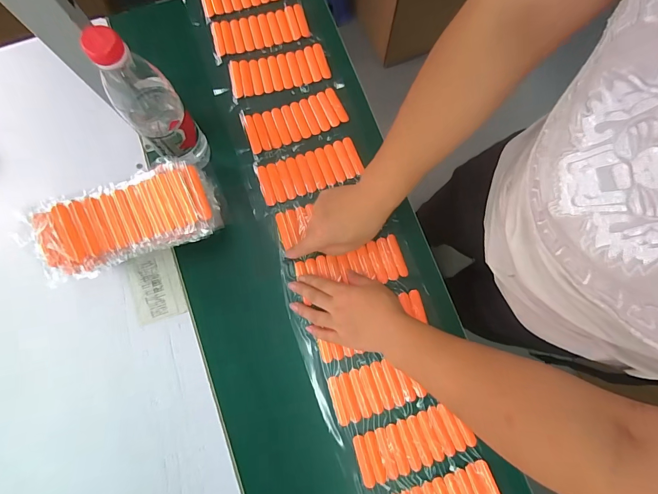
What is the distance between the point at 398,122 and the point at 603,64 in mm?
176

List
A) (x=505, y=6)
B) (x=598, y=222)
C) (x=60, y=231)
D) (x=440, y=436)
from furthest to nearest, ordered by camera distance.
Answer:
(x=440, y=436) → (x=60, y=231) → (x=505, y=6) → (x=598, y=222)

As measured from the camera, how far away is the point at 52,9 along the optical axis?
32.3 centimetres

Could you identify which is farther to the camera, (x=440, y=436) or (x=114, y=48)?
(x=440, y=436)

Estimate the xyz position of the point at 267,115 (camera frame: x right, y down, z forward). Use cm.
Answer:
(-9.5, -20.4, 53.6)

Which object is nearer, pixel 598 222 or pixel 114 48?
pixel 598 222

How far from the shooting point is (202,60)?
55.7 centimetres

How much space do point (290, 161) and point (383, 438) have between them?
1.336 feet

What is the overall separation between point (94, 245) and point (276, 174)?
249 mm

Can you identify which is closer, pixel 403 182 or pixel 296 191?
pixel 403 182

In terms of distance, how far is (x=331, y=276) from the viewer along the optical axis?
486 mm

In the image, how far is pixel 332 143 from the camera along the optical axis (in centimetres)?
52.8

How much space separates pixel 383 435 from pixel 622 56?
44.8cm

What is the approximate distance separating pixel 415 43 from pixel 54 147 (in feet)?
3.802

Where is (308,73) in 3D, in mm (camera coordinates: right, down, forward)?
(-33, -277, 550)

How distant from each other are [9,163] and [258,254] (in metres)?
0.439

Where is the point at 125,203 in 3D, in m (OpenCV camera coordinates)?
(-0.239, -0.051, 0.406)

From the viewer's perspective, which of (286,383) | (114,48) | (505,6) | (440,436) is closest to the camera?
(505,6)

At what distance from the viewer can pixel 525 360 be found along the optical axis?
11.95 inches

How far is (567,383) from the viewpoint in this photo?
0.894ft

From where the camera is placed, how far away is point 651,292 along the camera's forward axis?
7.58 inches

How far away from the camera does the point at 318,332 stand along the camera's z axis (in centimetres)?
45.6

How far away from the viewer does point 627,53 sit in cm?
19.0
